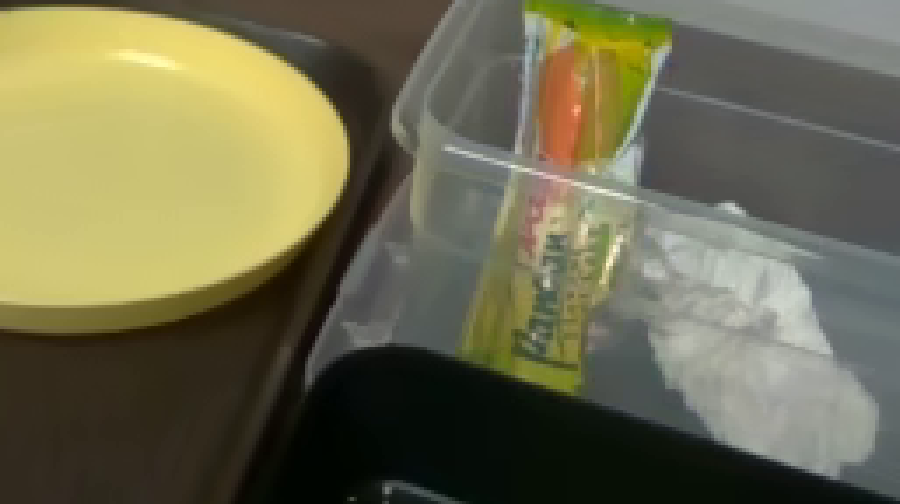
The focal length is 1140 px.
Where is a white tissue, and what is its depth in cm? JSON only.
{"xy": [747, 358], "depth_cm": 32.8}
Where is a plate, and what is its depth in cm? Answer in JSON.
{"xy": [61, 166], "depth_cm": 40.2}
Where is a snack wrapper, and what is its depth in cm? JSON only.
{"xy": [600, 47], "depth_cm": 35.0}
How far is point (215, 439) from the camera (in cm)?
31.3
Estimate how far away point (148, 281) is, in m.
0.356
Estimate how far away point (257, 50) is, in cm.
45.8
